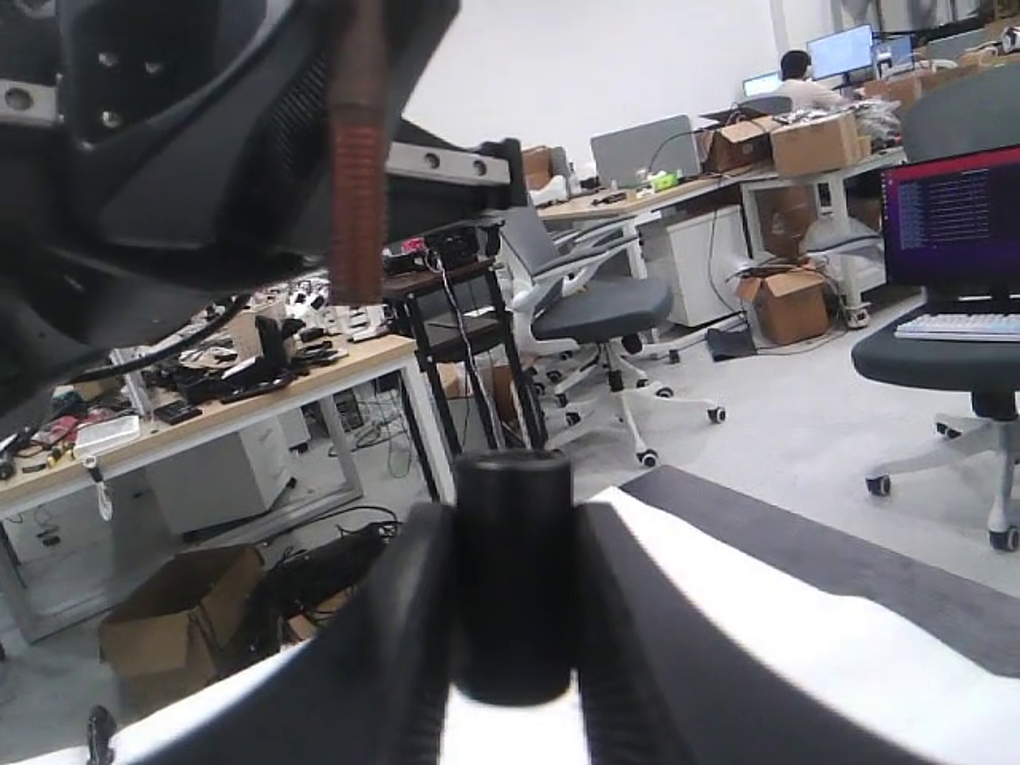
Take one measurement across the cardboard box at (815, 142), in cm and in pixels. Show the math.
Real size ≈ 19.0 cm
Edge pixels: (811, 121), (821, 171)
Size in the image = √((821 - 811)² + (171 - 121)²) = 51 px
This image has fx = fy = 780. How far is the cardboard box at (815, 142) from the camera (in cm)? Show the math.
Distance = focal length · real size / size in the image = 780 · 19.0 / 51 = 290.6 cm
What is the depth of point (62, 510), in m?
3.465
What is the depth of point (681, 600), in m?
0.089
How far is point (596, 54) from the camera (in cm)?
459.0
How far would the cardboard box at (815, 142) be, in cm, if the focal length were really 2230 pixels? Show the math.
Distance = focal length · real size / size in the image = 2230 · 19.0 / 51 = 830.8 cm
